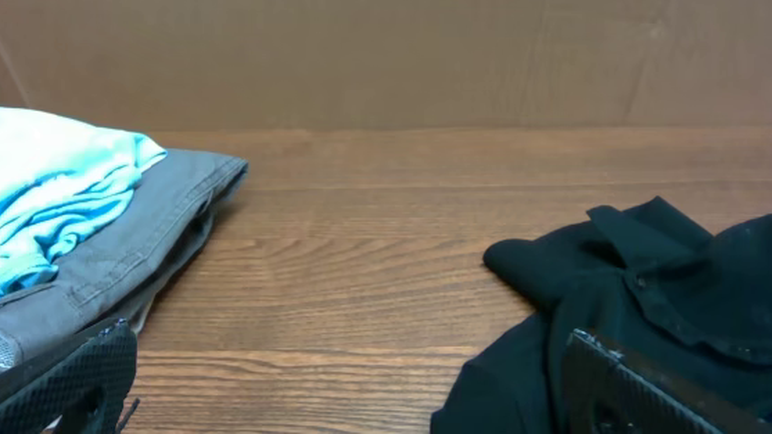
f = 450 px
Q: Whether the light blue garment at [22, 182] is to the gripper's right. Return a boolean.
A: False
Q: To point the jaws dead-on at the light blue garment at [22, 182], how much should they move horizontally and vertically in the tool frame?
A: Left by 227 millimetres, down by 60 millimetres.
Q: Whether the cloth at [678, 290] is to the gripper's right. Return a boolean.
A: True
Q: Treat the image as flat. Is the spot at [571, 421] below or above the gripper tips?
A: Below.
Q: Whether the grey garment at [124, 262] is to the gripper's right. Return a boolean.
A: False
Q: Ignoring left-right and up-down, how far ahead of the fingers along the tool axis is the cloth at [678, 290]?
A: 183 millimetres.
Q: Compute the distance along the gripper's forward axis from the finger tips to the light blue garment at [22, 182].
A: 205 millimetres.
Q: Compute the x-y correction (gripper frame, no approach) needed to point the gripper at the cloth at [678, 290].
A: Right by 233 millimetres, down by 135 millimetres.
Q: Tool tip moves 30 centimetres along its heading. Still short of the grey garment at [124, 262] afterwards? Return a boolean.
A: False
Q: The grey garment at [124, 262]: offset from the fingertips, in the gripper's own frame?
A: Left by 147 millimetres, down by 99 millimetres, forward by 166 millimetres.
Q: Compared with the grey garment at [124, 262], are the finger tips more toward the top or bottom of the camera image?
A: Bottom.
